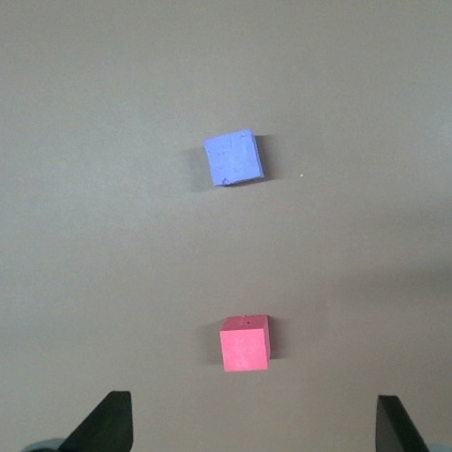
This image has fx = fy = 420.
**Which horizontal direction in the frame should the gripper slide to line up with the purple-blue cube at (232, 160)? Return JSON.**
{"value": "left"}

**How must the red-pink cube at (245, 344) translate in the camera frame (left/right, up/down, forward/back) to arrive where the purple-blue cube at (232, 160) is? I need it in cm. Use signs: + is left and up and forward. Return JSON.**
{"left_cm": 1.3, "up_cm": 23.8, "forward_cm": -4.1}

